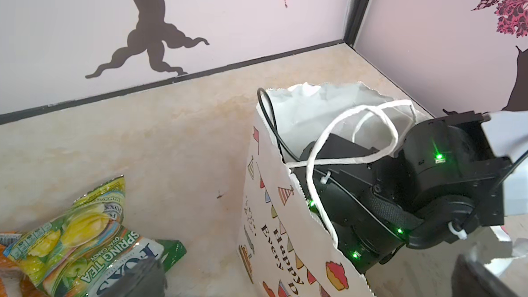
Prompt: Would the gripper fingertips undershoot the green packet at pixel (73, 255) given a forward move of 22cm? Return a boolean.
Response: False

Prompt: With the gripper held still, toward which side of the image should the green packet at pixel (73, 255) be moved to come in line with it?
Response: Right.

